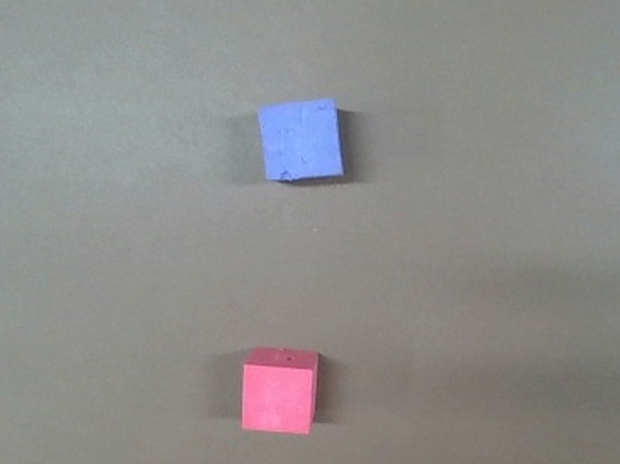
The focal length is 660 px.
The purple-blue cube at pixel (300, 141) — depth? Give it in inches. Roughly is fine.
Maybe 21 inches.
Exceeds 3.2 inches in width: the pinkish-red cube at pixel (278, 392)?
No
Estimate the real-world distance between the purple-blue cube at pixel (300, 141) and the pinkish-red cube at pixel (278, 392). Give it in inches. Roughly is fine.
Best guess: 8 inches.
